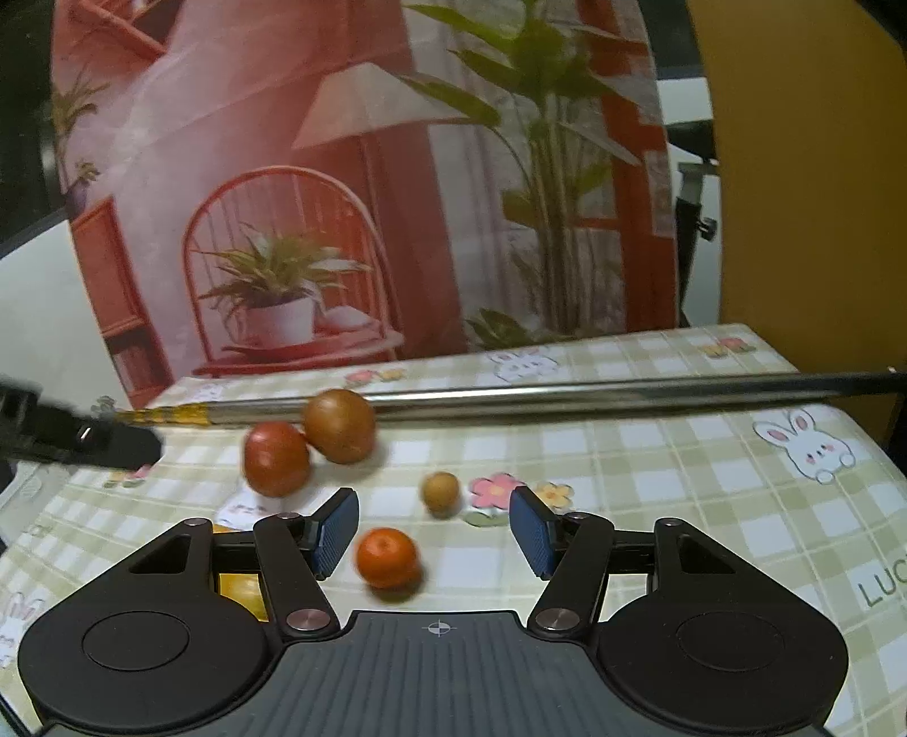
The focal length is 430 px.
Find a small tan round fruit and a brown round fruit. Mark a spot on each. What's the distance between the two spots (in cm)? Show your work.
Small tan round fruit: at (441, 492), depth ≈ 28.4 cm
Brown round fruit: at (339, 425), depth ≈ 33.5 cm
Gap across the image ≈ 9.1 cm
Depth gap = 33.5 - 28.4 = 5.1 cm
Distance = √(gap across the image² + depth gap²) = √(9.1² + 5.1²) = 10.4 cm
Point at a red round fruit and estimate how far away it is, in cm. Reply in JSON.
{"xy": [276, 458], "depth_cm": 31.5}
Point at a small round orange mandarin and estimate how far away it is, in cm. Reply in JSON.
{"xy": [387, 557], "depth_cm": 23.0}
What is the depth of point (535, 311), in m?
0.69
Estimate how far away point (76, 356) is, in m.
1.02
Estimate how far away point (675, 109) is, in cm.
81.9
